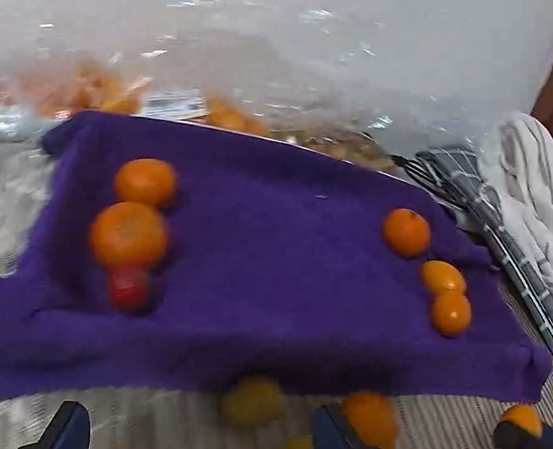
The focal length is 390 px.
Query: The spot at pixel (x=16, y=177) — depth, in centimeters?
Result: Approx. 23.8 centimeters
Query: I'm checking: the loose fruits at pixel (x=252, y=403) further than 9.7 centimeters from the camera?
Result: Yes
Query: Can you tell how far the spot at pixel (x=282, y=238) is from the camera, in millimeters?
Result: Approx. 277 millimeters
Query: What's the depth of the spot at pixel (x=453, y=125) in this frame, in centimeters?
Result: Approx. 48.8 centimeters
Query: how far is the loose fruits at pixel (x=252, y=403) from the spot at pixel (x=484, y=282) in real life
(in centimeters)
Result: Approx. 24.5 centimeters
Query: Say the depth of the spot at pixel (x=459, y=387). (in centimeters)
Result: Approx. 22.5 centimeters
